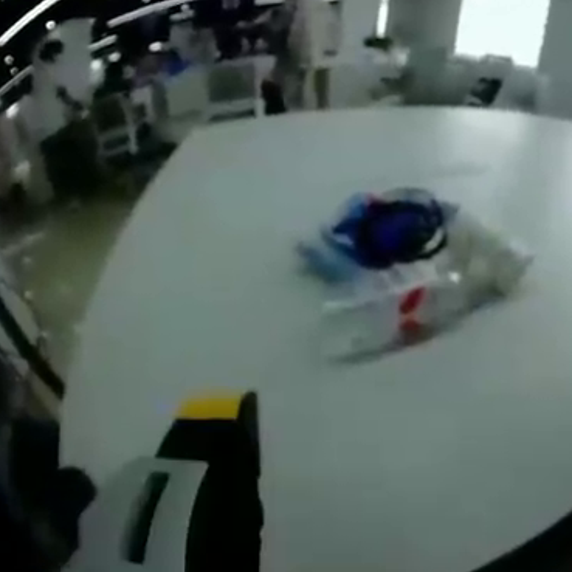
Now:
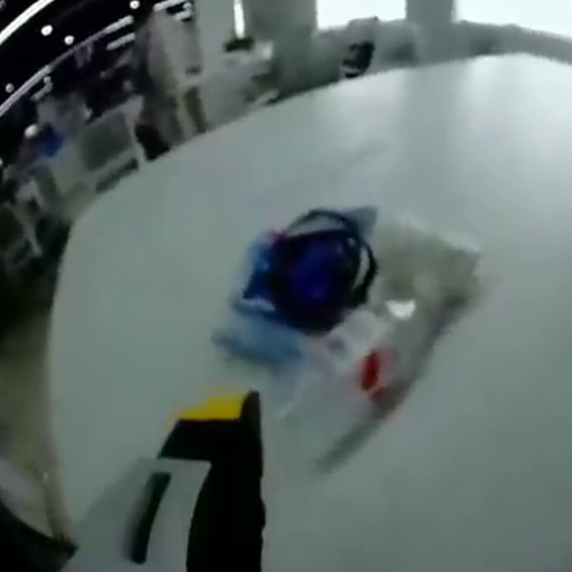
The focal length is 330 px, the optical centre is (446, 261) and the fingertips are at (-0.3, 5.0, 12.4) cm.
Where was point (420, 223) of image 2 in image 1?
[491, 226]
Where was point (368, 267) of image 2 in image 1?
[439, 241]
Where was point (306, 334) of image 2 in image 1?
[371, 267]
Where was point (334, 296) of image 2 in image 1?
[403, 250]
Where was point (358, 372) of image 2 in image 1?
[404, 296]
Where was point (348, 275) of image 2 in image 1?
[421, 240]
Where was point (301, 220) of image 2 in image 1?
[399, 191]
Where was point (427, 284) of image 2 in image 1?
[478, 268]
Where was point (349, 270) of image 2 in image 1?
[423, 237]
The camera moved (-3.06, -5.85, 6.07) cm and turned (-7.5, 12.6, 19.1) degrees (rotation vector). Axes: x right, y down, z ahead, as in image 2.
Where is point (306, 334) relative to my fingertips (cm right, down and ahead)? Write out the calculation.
In image 1: (371, 267)
Lens distortion: significant, but it mostly cancels in the depth
With the camera's turn undone = (371, 267) rotated by (7.5, -12.6, -19.1) degrees = (290, 262)
Disparity in y = 262 − 334 = -72 px
Pixels from centre = 262 − 261 = 1 px
Depth = (focal length × move down − pixels from centre × move ahead) ÷ disparity = (330 × (-5.85) − 1 × 6.07) ÷ (-72) = (-1930.5 − 6.07) ÷ (-72) = -1936.57 ÷ (-72) = 26.9 cm
Right of the camera ≈ -12.4 cm
Down from the camera ≈ 6.4 cm
Offset = (right, down, depth) − fingertips = (-12.4, 6.4, 26.9) − (-0.3, 5.0, 12.4) = (-12.1, 1.4, 14.5) cm
If I closed now, would that point be between the fingertips? no
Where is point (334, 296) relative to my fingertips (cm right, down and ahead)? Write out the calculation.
In image 1: (403, 250)
Lens distortion: small
With the camera's turn undone = (403, 250) rotated by (7.5, -12.6, -19.1) degrees = (317, 233)
Disparity in y = 233 − 296 = -63 px
Pixels from centre = 233 − 261 = -28 px
Depth = (focal length × move down − pixels from centre × move ahead) ÷ disparity = (330 × (-5.85) − (-28) × 6.07) ÷ (-63) = (-1930.5 − (-169.96)) ÷ (-63) = -1760.54 ÷ (-63) = 27.9 cm
Right of the camera ≈ -9.9 cm
Down from the camera ≈ 3.1 cm
Offset = (right, down, depth) − fingertips = (-9.9, 3.1, 27.9) − (-0.3, 5.0, 12.4) = (-9.6, -1.9, 15.5) cm
If I closed now, would that point be between the fingertips? no
